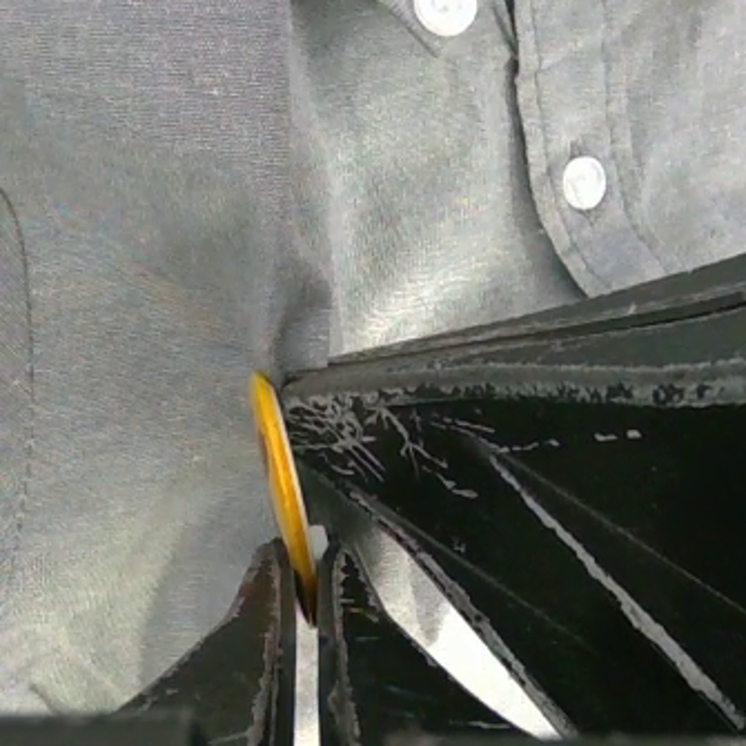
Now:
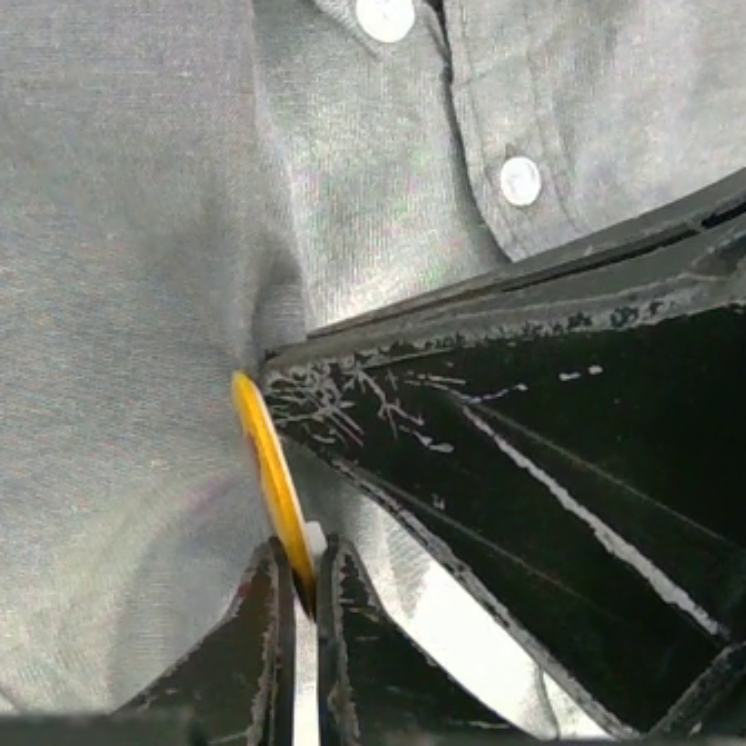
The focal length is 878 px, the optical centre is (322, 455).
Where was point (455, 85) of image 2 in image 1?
[520, 77]
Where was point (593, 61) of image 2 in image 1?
[673, 52]
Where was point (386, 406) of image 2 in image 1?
[409, 445]
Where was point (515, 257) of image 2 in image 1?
[572, 267]
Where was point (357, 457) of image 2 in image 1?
[376, 492]
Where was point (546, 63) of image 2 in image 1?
[622, 54]
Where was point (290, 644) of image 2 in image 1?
on the gripper
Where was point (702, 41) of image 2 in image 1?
out of view
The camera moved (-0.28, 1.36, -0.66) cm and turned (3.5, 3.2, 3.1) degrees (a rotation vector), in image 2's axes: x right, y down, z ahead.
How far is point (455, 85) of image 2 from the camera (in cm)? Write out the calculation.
In image 1: (520, 77)
Lens distortion: small
With the camera's turn undone = (520, 77) rotated by (-3.5, -3.2, -3.1) degrees = (446, 134)
Parallax in y = 134 − 85 = 49 px
Pixels from centre = 134 − 455 = -321 px
Depth = (focal length × move down − pixels from centre × move ahead) ÷ parallax = (878 × 1.36 − (-321) × (-0.66)) ÷ 49 = (1194.08 − 211.86) ÷ 49 = 982.22 ÷ 49 = 20.0 cm
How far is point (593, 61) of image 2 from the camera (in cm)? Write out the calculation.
In image 1: (673, 52)
Lens distortion: small
With the camera's turn undone = (673, 52) rotated by (-3.5, -3.2, -3.1) degrees = (589, 106)
Parallax in y = 106 − 61 = 45 px
Pixels from centre = 106 − 455 = -349 px
Depth = (focal length × move down − pixels from centre × move ahead) ÷ parallax = (878 × 1.36 − (-349) × (-0.66)) ÷ 45 = (1194.08 − 230.34) ÷ 45 = 963.74 ÷ 45 = 21.4 cm
